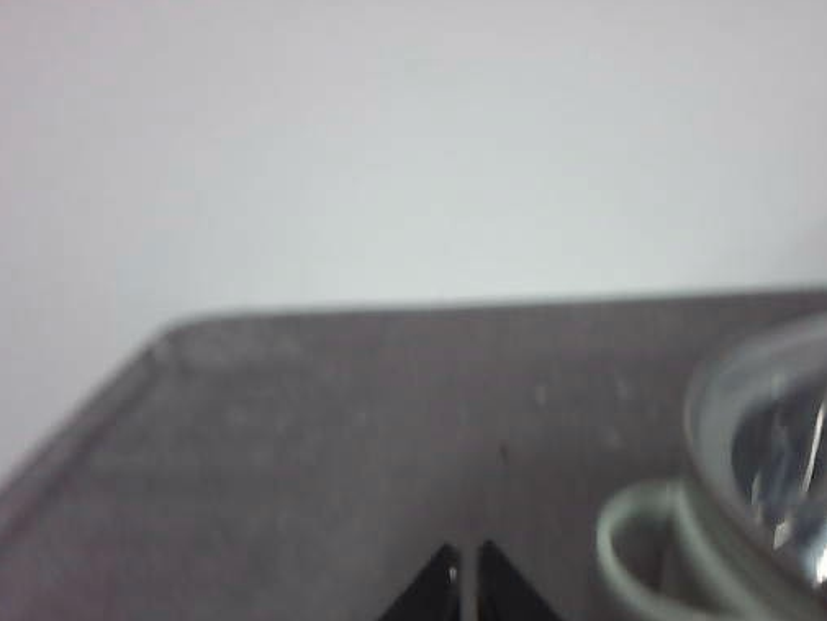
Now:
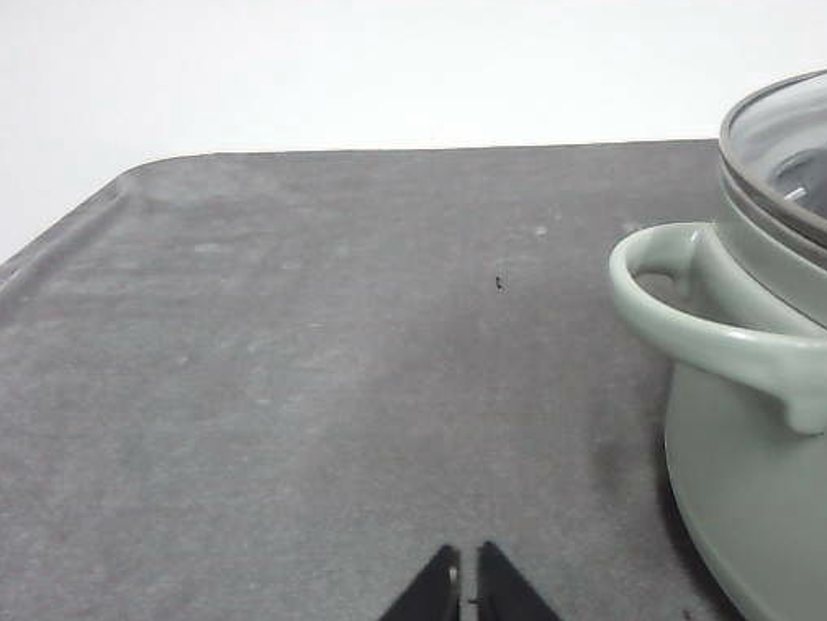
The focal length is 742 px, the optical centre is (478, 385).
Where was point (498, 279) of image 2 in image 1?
[503, 448]
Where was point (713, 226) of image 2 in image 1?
[683, 487]
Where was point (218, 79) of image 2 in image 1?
[249, 249]
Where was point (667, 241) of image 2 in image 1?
[645, 506]
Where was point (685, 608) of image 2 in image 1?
out of view
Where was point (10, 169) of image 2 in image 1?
[53, 326]
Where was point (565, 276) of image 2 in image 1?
[565, 446]
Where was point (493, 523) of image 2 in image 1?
out of view
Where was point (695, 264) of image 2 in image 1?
[668, 526]
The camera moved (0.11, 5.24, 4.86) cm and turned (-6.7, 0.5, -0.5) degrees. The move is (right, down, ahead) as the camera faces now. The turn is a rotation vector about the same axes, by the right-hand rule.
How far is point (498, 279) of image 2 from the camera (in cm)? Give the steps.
Match in image 1: (503, 448)
Lens distortion: small
With the camera's turn undone = (503, 448) rotated by (6.7, -0.5, 0.5) degrees = (496, 361)
Parallax in y = 361 - 279 = 82 px
Pixels from centre = 361 - 385 = -24 px
Depth = (focal length · move down - pixels from centre · move ahead) / parallax = (742 · 5.24 - (-24) · 4.86) / 82 = (3888.08 - (-116.64)) / 82 = 4004.72 / 82 = 48.8 cm
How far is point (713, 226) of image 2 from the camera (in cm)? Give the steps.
Match in image 1: (683, 487)
Lens distortion: small
With the camera's turn undone = (683, 487) rotated by (6.7, -0.5, 0.5) degrees = (674, 401)
Parallax in y = 401 - 226 = 175 px
Pixels from centre = 401 - 385 = 16 px
Depth = (focal length · move down - pixels from centre · move ahead) / parallax = (742 · 5.24 - 16 · 4.86) / 175 = (3888.08 - 77.76) / 175 = 3810.32 / 175 = 21.8 cm
